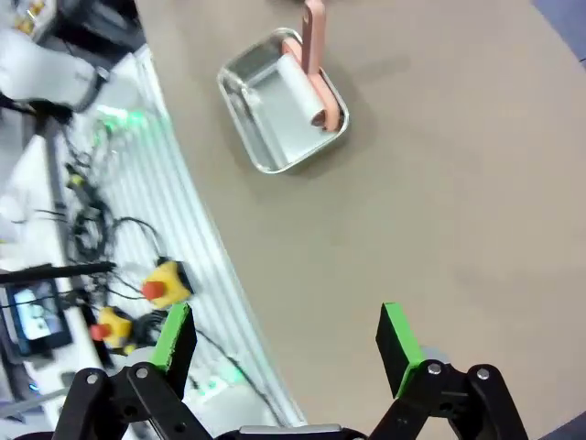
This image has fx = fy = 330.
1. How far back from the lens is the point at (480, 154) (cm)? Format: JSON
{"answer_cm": 35.6}
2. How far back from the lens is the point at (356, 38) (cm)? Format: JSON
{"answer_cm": 41.2}
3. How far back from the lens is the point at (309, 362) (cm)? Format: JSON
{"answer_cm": 42.1}
